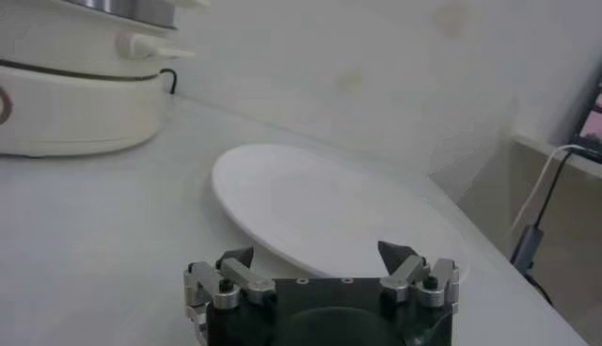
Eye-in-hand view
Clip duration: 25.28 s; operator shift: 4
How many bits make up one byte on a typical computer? Eight bits
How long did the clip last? 25.28 seconds
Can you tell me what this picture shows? A robot gripper with open jaws faces an empty white oval plate on a white table, with a cream-coloured appliance to the left and some cables to the right.
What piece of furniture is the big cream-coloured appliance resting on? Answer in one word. Table
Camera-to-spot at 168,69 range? around 649 mm
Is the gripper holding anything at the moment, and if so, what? Nothing, it looks empty
